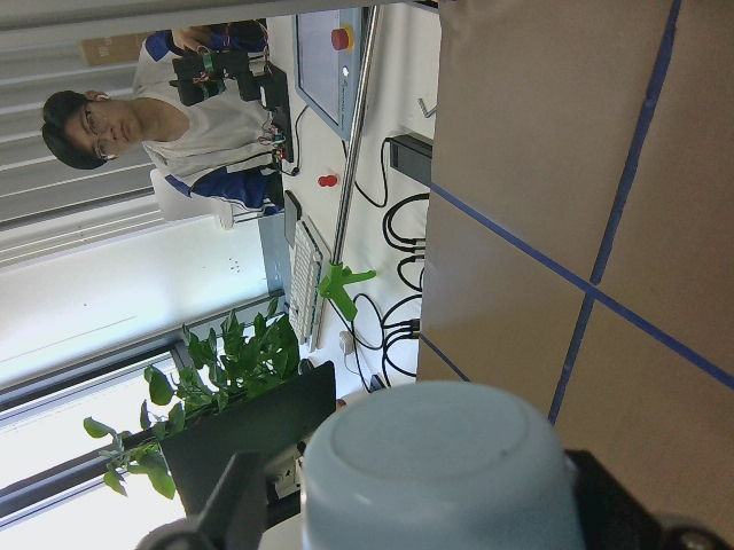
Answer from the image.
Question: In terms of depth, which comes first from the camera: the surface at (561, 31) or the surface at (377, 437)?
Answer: the surface at (377, 437)

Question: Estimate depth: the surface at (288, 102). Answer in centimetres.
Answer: 111 centimeters

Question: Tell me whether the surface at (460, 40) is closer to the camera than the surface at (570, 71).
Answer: no

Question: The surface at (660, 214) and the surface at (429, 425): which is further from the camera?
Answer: the surface at (660, 214)

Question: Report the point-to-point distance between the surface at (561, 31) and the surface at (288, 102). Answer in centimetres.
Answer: 78 centimeters

